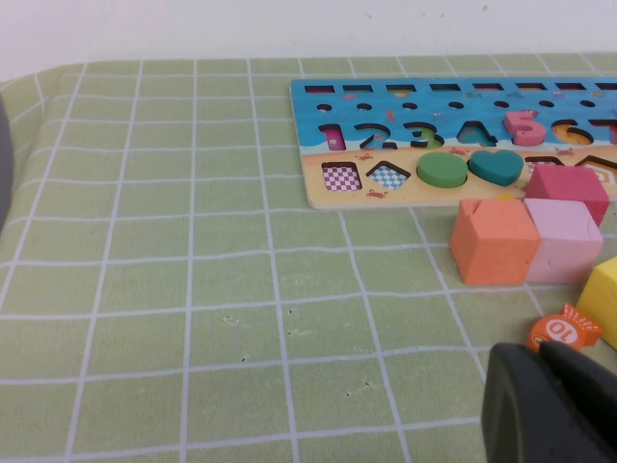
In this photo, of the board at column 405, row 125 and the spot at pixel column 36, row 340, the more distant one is the board at column 405, row 125.
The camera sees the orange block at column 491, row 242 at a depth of 316 millimetres.
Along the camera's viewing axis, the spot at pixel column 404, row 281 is 335 millimetres out.
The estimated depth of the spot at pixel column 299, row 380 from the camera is 278 millimetres.
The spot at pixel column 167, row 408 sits 263 millimetres from the camera.
